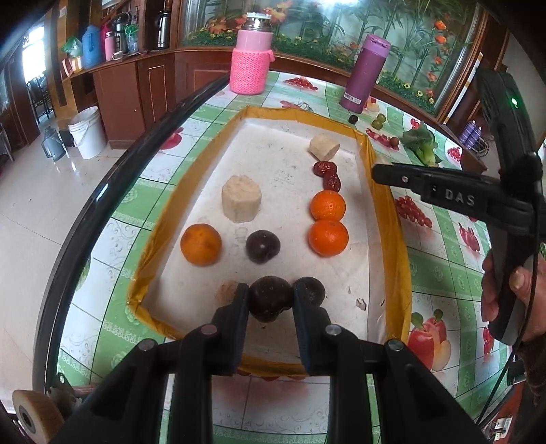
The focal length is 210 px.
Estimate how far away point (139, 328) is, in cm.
12.6
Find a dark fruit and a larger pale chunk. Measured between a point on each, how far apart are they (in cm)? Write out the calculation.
Dark fruit: at (263, 247), depth ~ 16.1 cm
Larger pale chunk: at (241, 202), depth ~ 16.7 cm
Offset in the image plane ~ 3.9 cm
Depth offset = 16.7 - 16.1 = 0.6 cm
Total distance = sqrt(offset in the image plane**2 + depth offset**2) = sqrt(3.9**2 + 0.6**2) = 3.9 cm
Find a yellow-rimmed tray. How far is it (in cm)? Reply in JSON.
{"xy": [396, 219], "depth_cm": 16.9}
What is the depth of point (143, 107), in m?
0.99
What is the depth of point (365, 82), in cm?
35.2
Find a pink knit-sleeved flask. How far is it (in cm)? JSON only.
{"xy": [252, 58], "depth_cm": 28.6}
